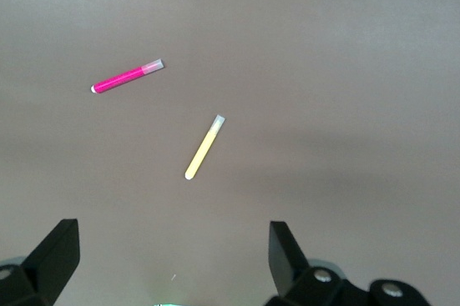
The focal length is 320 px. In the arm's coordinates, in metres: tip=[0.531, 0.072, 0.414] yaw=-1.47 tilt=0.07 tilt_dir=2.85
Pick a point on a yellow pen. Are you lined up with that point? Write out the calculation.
Yellow pen: pixel (212, 132)
Spot straight below the gripper: (196, 102)
Error right in the image ≈ 0.028 m
Error up in the image ≈ -0.055 m
Image right, in the arm's axes = (cos(yaw), sin(yaw)) = (cos(-1.47), sin(-1.47)) = (0.101, -0.995)
Image up, in the arm's axes = (-sin(yaw), cos(yaw)) = (0.995, 0.101)
Move = error right * image right + error up * image up = 0.028 * (0.101, -0.995) + (-0.055) * (0.995, 0.101) = (-0.052, -0.033) m
Goal = tip + move = (0.531, 0.072) + (-0.052, -0.033) = (0.479, 0.039) m
Distance to move = sqrt((-0.052)^2 + (-0.033)^2) = 0.062 m
Lined up (within 0.02 m)? 0.062 >= 0.02, so no
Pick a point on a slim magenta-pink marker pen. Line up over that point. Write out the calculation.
Slim magenta-pink marker pen: pixel (157, 64)
Spot straight below the gripper: (196, 102)
Error right in the image ≈ -0.067 m
Error up in the image ≈ 0.069 m
Image right, in the arm's axes = (cos(yaw), sin(yaw)) = (cos(-1.47), sin(-1.47)) = (0.101, -0.995)
Image up, in the arm's axes = (-sin(yaw), cos(yaw)) = (0.995, 0.101)
Move = error right * image right + error up * image up = -0.067 * (0.101, -0.995) + 0.069 * (0.995, 0.101) = (0.062, 0.074) m
Goal = tip + move = (0.531, 0.072) + (0.062, 0.074) = (0.593, 0.146) m
Distance to move = sqrt(0.062^2 + 0.074^2) = 0.097 m
Lined up to begin with (within 0.02 m)? 0.097 >= 0.02, so no
